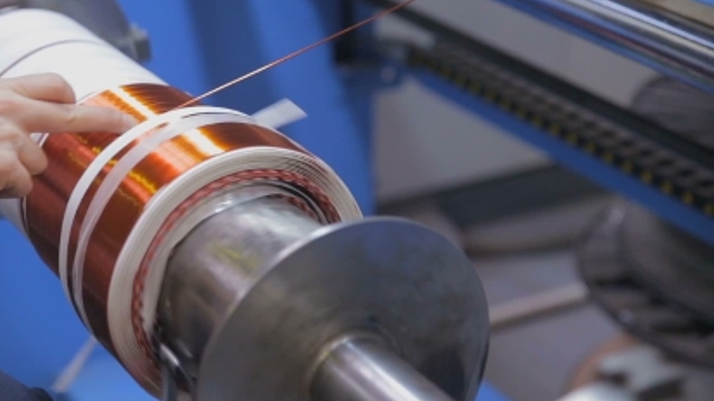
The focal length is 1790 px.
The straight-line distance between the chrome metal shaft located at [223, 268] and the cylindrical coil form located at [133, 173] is 0.12 metres.
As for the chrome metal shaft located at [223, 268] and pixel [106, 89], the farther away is pixel [106, 89].
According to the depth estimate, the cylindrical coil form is 1.32 metres from the camera.
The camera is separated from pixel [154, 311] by 1.30 metres.
